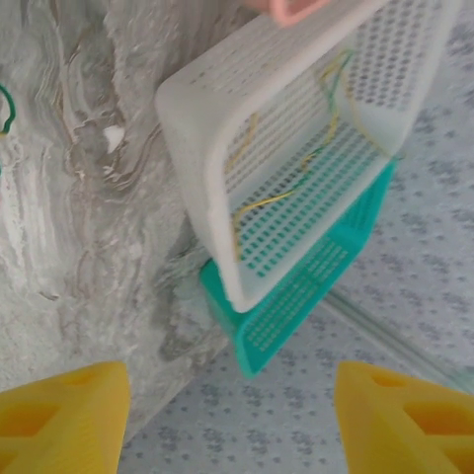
Does the pink basket near <292, 14> show up to the right of the hand in the frame? Format: JSON
Answer: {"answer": true}
Relative to the gripper, is the white basket near <264, 69> on the left side? Format: JSON
Answer: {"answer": false}
Would a 30cm advance of the gripper leave its fingertips short of the spot where they're even with the white basket near <264, 69>? Format: JSON
Answer: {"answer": false}
